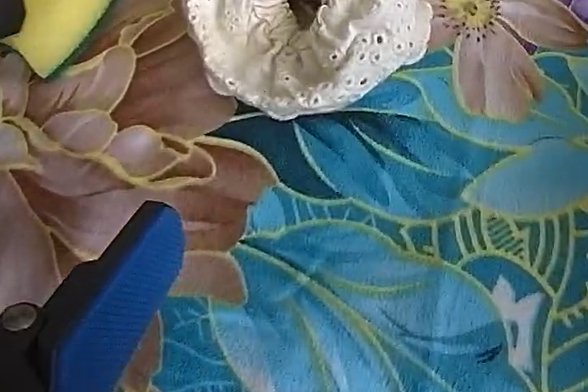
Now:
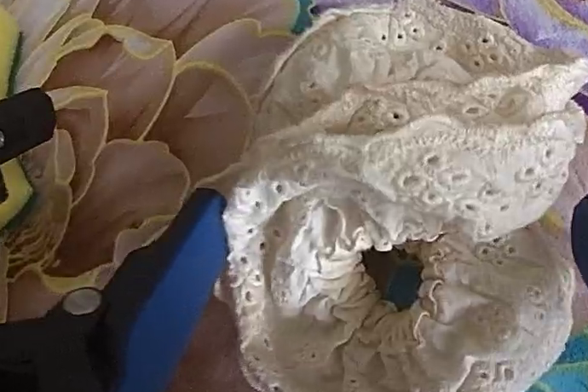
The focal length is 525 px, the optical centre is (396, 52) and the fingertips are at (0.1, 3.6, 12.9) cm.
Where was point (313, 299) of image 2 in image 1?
[255, 25]
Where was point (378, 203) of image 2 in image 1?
out of view
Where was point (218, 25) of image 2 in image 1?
out of view
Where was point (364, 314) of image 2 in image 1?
[289, 35]
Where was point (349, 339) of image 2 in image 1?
[280, 50]
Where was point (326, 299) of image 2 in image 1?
[264, 24]
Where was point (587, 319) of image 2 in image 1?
[443, 40]
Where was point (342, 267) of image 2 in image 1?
out of view
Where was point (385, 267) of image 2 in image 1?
[305, 10]
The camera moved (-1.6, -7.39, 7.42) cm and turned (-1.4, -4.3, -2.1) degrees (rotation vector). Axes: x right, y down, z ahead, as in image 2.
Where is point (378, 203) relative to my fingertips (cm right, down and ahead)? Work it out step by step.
Match in image 1: out of view, so can't triangulate
Depth ~ 9.7 cm
Right of the camera = (x - centre x) * depth / focal length = (378 - 396) * 9.7 / 525 = -0.3 cm
Down from the camera = (y - centre y) * depth / focal length = (203 - 52) * 9.7 / 525 = 2.8 cm
From the fingertips = (right, down, depth) - fingertips = (-0.3, 2.8, 9.7) - (0.1, 3.6, 12.9) = (-0.4, -0.8, -3.2) cm
Would closing now pinch that exact spot? maybe
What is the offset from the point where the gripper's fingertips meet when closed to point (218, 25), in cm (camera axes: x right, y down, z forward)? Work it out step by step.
Match in image 1: out of view, so can't triangulate
Depth ~ 17.5 cm
Right of the camera ~ -6.2 cm
Down from the camera ~ -0.9 cm
From the fingertips = (right, down, depth) - fingertips = (-6.2, -0.9, 17.5) - (0.1, 3.6, 12.9) = (-6.3, -4.5, 4.6) cm
Would closing now pinch that exact spot? no
